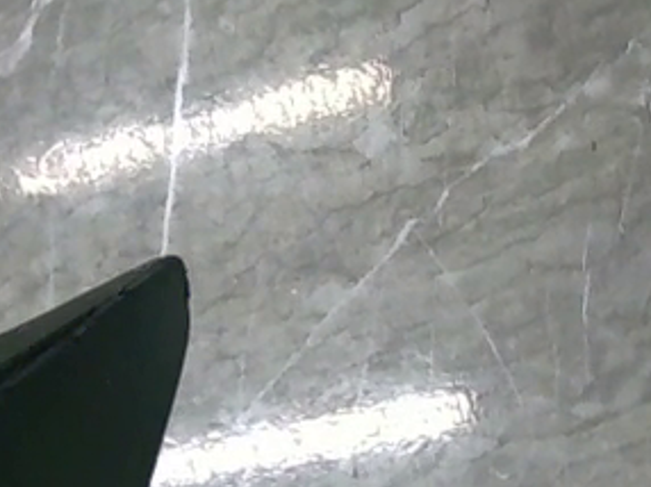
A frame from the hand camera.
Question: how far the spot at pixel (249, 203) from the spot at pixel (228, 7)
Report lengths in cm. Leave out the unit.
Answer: 6.5

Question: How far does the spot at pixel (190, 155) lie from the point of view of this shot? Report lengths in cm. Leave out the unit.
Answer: 30.8

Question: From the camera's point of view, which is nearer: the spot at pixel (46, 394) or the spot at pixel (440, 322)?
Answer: spot at pixel (46, 394)

